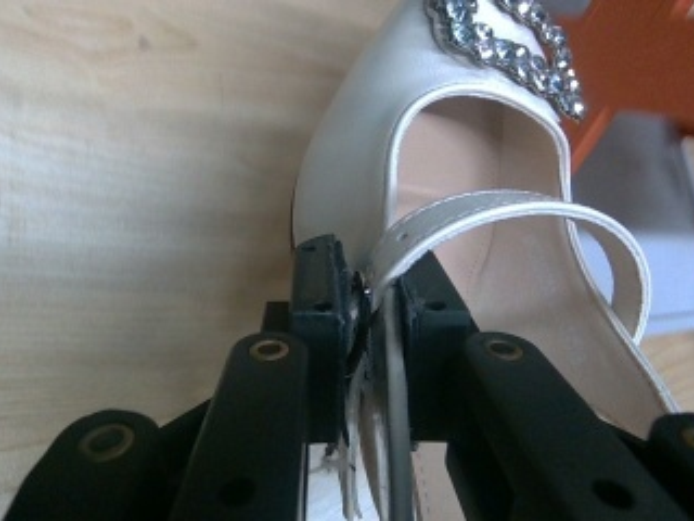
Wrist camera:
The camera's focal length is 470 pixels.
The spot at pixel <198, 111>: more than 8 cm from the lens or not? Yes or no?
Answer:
Yes
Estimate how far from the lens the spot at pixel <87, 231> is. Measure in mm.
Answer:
156 mm
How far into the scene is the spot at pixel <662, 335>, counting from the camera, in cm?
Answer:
31.2 cm
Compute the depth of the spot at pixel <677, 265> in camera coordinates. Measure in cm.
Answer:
32.7 cm
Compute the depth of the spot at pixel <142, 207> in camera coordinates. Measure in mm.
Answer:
167 mm
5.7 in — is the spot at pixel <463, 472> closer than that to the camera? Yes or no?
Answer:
Yes
